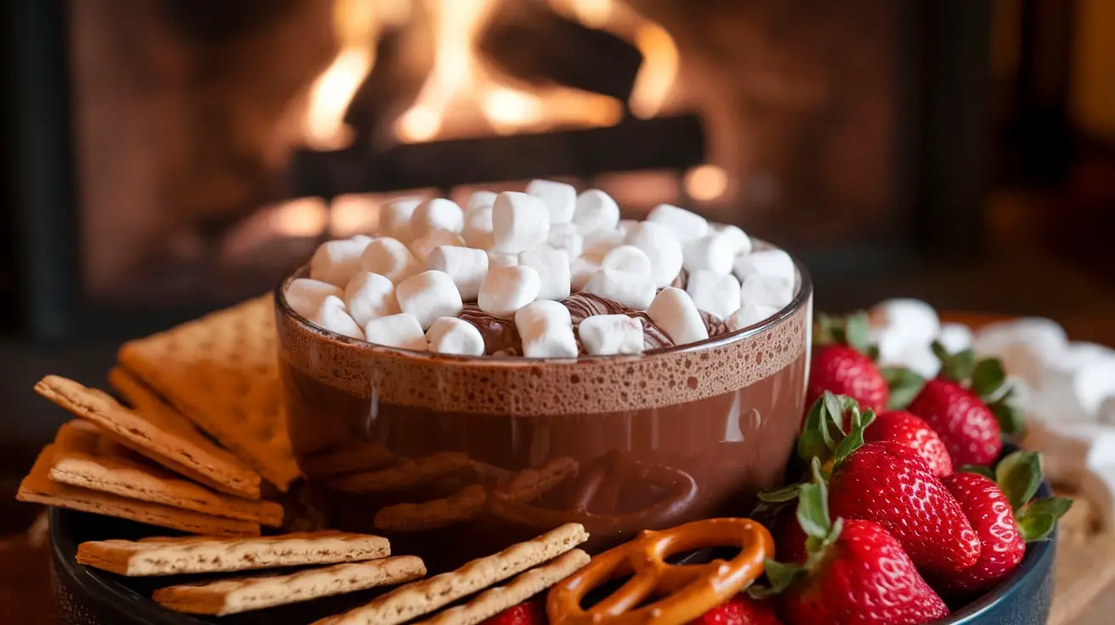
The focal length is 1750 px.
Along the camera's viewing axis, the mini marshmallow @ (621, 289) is 43 centimetres out.
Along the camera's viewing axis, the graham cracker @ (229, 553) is 40 centimetres out.
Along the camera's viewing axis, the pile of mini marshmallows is 43 centimetres out.
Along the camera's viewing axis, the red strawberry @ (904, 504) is 41 centimetres out.
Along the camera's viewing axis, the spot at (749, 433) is 43 centimetres out.
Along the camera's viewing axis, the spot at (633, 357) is 40 centimetres out.
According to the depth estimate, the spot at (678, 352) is 40 centimetres from the camera.
